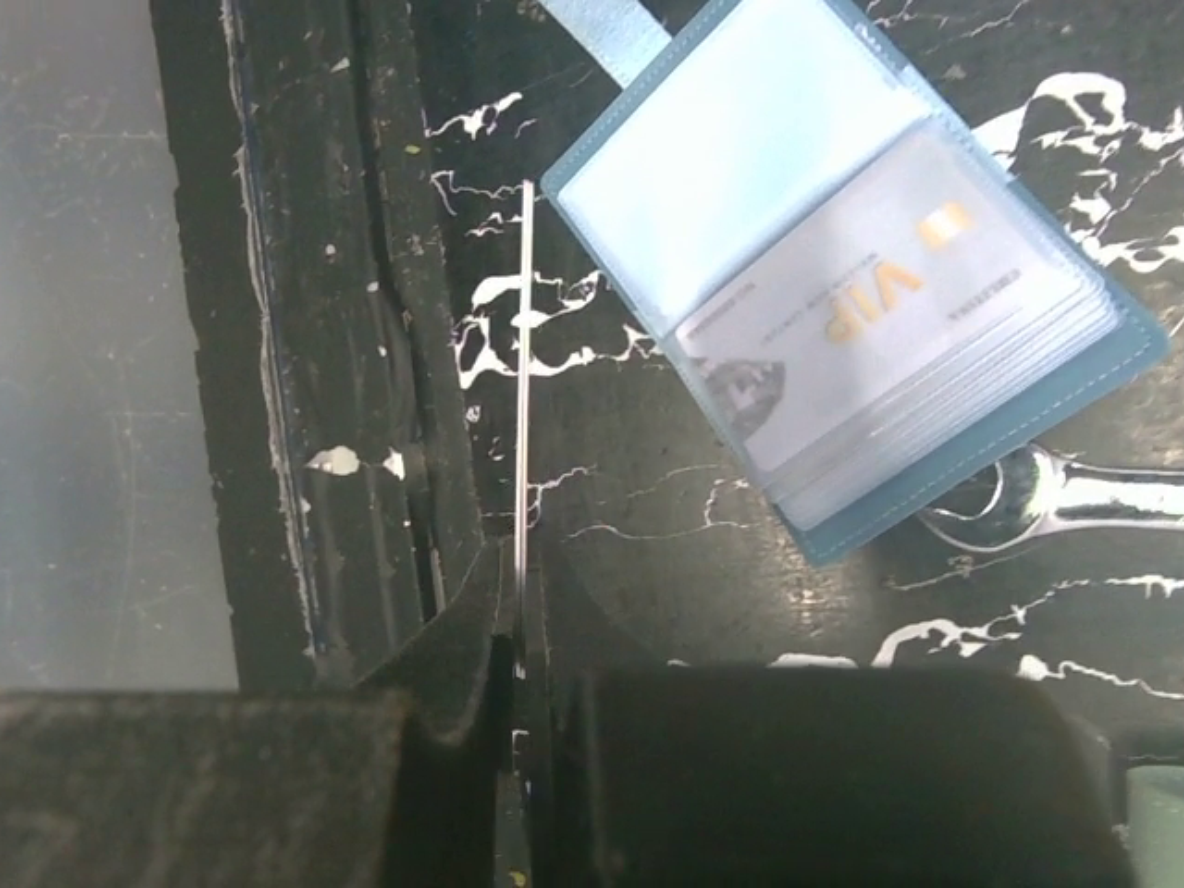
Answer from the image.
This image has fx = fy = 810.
Q1. Judging by the image, how wide do you think the white credit card near (918, 259) is? Report lengths in cm.
A1. Approximately 5.4 centimeters

Q2. What is the Euclidean distance between the white credit card near (918, 259) and the card holder near (875, 306)? Report lengths in cm.
A2. Approximately 1.5 centimeters

Q3. The white credit card near (918, 259) is how far from the camera? Report lengths in cm.
A3. Approximately 20.7 centimeters

